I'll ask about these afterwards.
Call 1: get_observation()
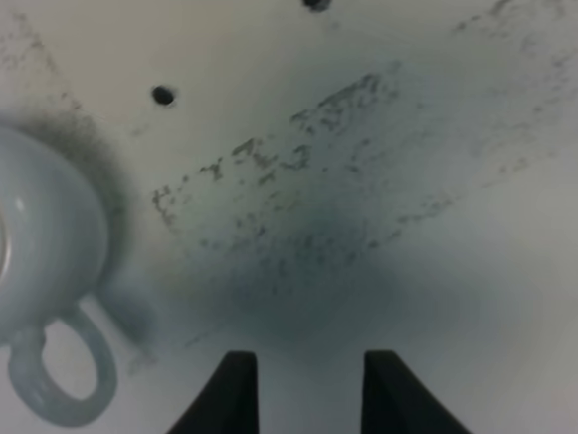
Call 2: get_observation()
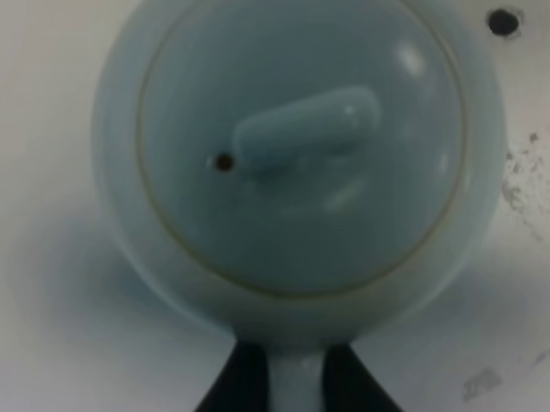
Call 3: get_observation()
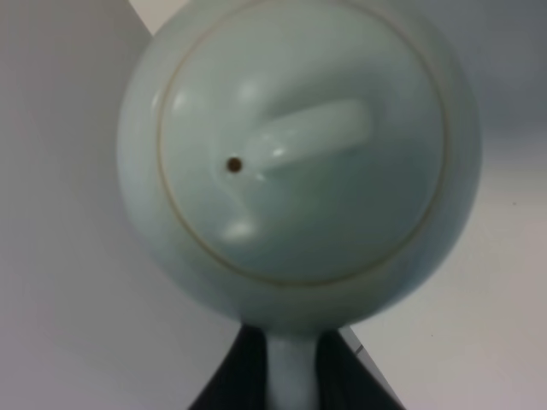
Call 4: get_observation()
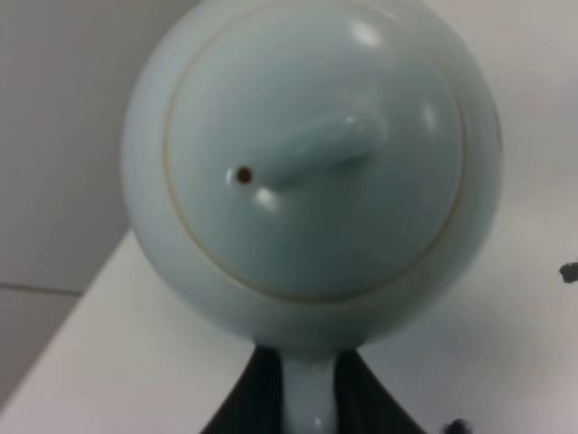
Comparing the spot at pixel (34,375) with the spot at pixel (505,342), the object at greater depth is the spot at pixel (34,375).
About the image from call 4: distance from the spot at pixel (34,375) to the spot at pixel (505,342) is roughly 0.261 metres
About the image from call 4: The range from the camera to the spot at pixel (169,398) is 0.291 metres.
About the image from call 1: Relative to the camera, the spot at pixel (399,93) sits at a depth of 0.226 metres.
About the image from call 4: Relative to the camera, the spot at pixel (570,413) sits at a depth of 0.229 metres.
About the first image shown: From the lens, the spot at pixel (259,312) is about 0.227 metres away.
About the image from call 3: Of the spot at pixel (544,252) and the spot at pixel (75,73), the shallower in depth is the spot at pixel (544,252).
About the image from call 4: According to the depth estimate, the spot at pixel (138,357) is 0.301 metres from the camera.
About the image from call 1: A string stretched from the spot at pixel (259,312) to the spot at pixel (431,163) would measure 0.085 metres.
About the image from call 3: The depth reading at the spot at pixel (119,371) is 0.403 metres.
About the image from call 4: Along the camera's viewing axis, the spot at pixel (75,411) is 0.311 metres out.
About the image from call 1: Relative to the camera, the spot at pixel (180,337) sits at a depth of 0.227 metres.
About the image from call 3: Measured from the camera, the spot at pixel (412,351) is 0.283 metres away.
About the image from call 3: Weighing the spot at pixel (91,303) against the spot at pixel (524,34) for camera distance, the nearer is the spot at pixel (524,34).
